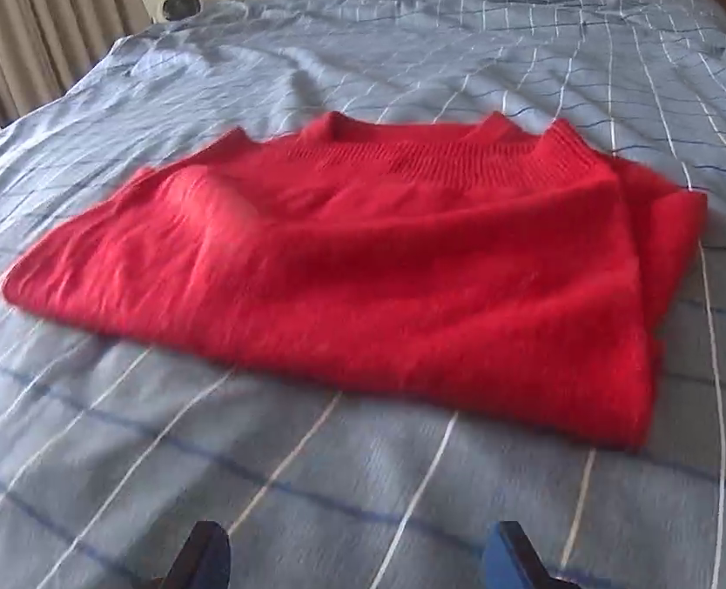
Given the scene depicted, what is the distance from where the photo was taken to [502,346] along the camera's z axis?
19.2 centimetres

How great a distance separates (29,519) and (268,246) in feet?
0.513

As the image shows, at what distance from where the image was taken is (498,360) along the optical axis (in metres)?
0.187

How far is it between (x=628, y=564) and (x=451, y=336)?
104 millimetres

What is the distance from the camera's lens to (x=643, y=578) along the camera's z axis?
0.122 meters

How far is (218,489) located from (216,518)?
1.2 cm

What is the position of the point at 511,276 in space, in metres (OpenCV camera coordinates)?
(0.063, -0.009, 0.224)

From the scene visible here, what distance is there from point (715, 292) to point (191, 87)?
75.5 cm

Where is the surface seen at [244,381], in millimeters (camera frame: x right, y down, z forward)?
(-47, 34, 209)

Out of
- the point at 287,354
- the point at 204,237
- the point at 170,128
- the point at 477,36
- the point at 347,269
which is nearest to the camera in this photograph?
the point at 287,354

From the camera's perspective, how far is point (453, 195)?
0.294 meters

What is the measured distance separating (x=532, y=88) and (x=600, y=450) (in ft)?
1.371

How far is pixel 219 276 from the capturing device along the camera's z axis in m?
0.236

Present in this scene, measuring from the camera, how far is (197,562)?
0.288 ft

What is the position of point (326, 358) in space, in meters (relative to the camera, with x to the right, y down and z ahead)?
(-0.014, 0.024, 0.201)

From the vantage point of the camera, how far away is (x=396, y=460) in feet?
0.561

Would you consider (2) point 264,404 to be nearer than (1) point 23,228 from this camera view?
Yes

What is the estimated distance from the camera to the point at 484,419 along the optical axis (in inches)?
7.07

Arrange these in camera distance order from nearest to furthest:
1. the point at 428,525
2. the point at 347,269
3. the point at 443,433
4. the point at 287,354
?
the point at 428,525
the point at 443,433
the point at 287,354
the point at 347,269

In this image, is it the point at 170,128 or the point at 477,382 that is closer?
the point at 477,382

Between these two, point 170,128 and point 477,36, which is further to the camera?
point 477,36

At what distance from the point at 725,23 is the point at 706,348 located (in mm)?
1202

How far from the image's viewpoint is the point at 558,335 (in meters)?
0.192
